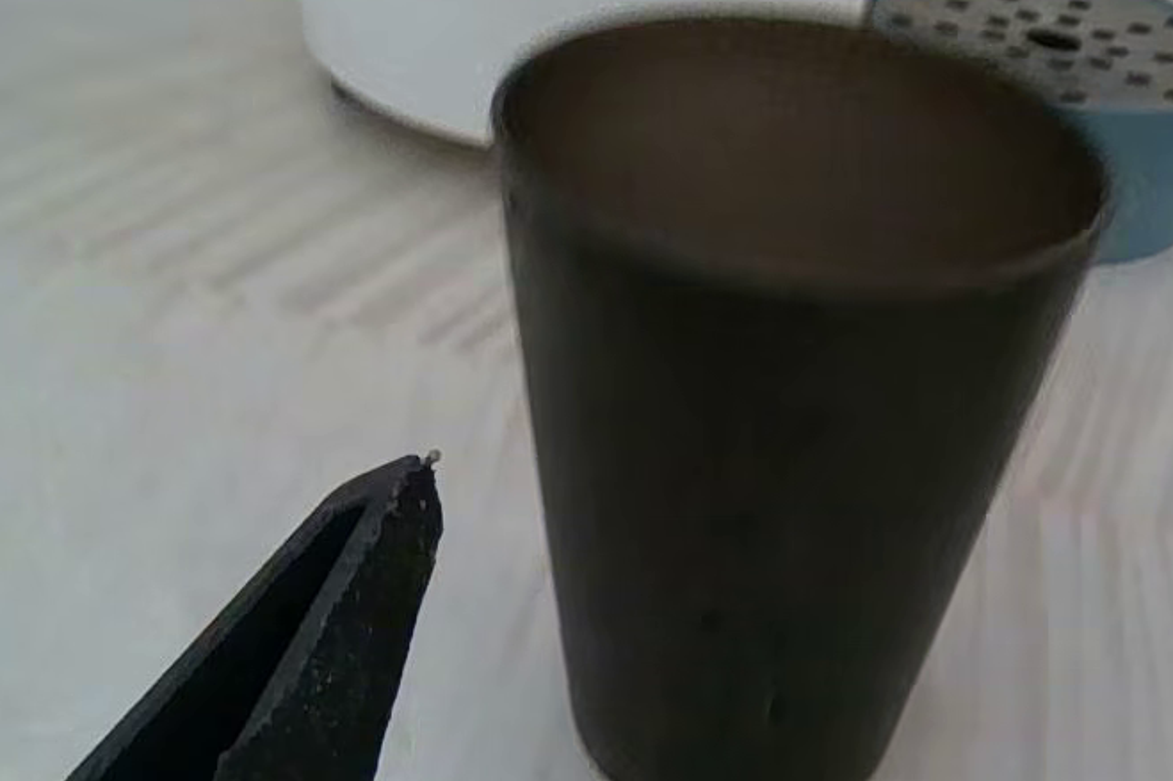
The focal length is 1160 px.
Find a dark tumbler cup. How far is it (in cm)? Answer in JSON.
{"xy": [808, 201], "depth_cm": 17.9}
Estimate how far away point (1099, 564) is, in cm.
27.7
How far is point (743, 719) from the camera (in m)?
0.188
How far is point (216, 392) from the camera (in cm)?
30.8
